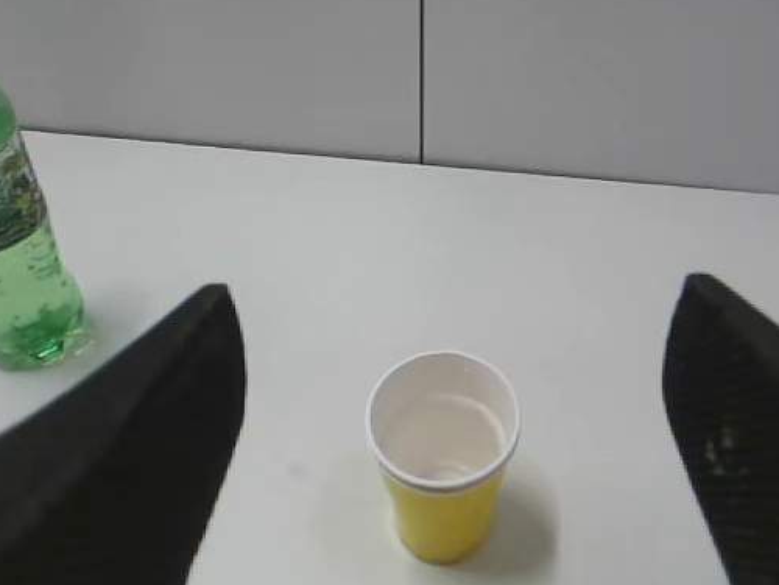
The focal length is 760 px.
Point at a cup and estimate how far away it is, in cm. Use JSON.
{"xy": [441, 464], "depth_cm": 40.3}
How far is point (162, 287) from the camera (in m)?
0.519
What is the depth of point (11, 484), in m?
0.068
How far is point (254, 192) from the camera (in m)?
0.599
